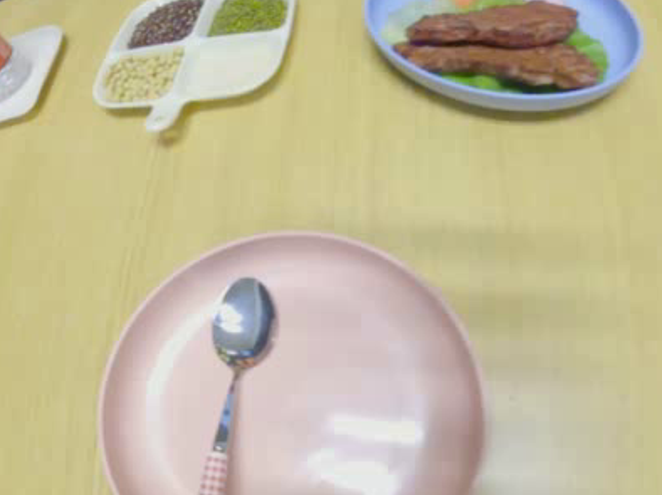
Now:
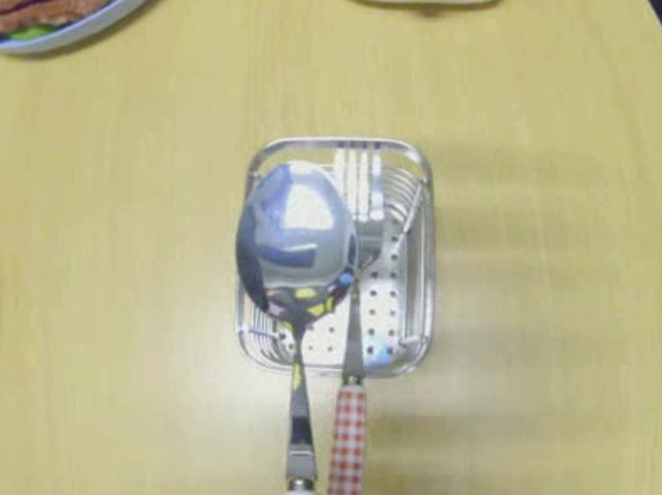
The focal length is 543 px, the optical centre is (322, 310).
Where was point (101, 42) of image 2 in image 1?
[575, 117]
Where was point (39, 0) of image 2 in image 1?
[491, 44]
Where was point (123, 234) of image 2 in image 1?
[656, 351]
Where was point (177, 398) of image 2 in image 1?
out of view
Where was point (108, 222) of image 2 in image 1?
[638, 336]
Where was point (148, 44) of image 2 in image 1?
[626, 133]
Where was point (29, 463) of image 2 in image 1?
out of view
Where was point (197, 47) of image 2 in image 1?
out of view
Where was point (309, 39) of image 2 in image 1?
out of view
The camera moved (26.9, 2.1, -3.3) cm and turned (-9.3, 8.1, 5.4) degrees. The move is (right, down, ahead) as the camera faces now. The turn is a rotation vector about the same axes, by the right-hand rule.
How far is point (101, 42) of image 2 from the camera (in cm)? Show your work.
Match in image 1: (575, 117)
Lens distortion: too large to triangulate
Depth by eye: about 33.6 cm
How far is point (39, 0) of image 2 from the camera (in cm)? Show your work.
Match in image 1: (491, 44)
Lens distortion: too large to triangulate
Depth by eye: about 31.1 cm
